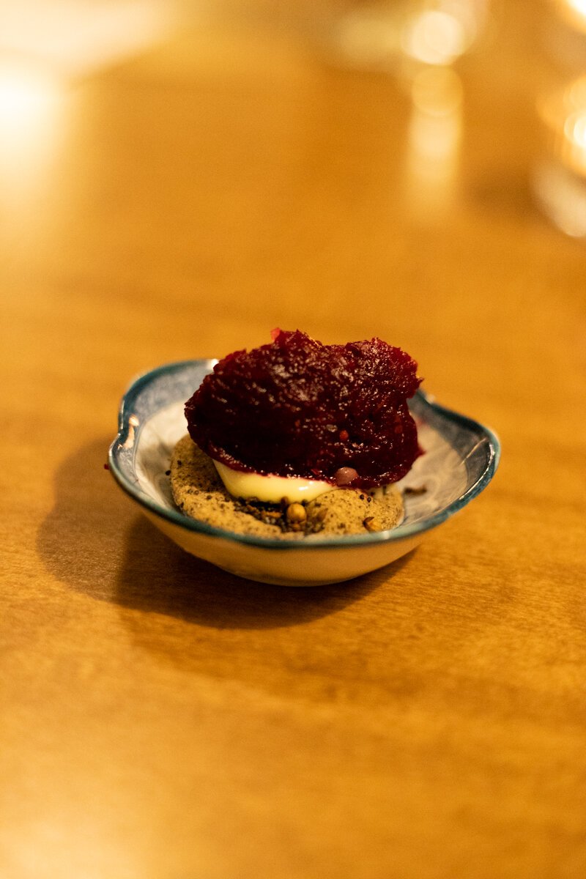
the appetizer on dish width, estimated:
6.5 cm
